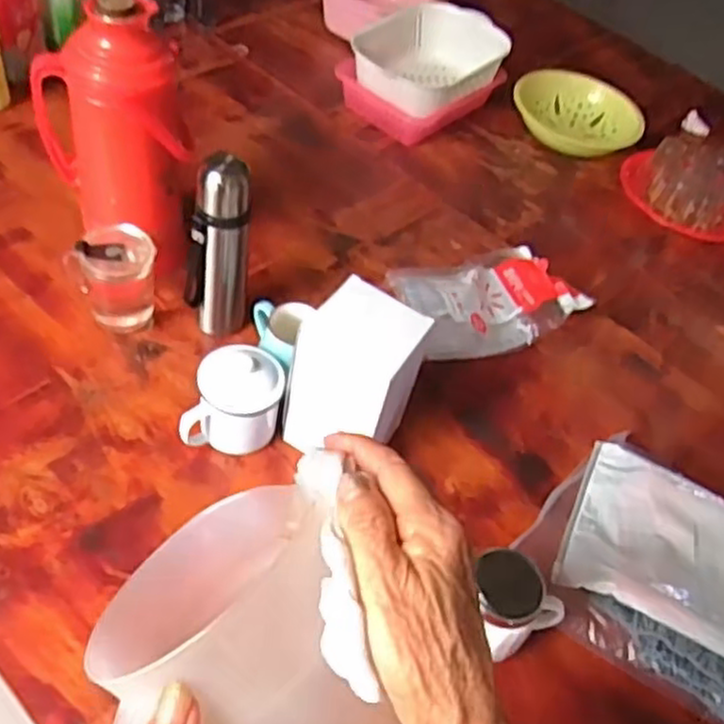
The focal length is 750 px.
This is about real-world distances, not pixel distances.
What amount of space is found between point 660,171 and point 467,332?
586 mm

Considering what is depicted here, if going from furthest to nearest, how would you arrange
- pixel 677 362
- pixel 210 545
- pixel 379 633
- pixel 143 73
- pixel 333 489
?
1. pixel 677 362
2. pixel 143 73
3. pixel 210 545
4. pixel 333 489
5. pixel 379 633

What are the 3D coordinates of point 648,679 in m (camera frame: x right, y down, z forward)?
(0.290, 0.321, 0.761)

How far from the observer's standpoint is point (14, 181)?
111.7cm

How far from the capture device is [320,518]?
12.86 inches

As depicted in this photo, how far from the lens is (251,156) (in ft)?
4.33

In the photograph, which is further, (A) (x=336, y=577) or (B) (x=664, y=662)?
(B) (x=664, y=662)

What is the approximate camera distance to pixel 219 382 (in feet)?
2.69

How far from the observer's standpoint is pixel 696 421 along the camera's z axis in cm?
99.8

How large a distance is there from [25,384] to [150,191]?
0.28 m

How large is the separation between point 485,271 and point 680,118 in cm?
77.5

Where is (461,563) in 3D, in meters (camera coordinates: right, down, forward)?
(0.042, 0.084, 0.314)

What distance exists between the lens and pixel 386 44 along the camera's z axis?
1.42m

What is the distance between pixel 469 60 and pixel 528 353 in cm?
65.4

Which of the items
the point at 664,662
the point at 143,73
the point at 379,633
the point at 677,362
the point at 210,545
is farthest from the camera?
the point at 677,362

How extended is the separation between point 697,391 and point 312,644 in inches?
36.55

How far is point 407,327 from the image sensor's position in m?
0.79

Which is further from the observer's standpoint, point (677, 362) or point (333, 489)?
point (677, 362)

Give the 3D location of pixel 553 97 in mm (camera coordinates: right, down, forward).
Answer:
(383, -528, 1502)

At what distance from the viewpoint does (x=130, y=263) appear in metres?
0.92

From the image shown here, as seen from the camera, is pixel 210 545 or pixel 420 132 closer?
pixel 210 545

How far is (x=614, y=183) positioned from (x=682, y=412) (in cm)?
56.7

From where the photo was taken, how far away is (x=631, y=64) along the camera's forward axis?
173.7cm
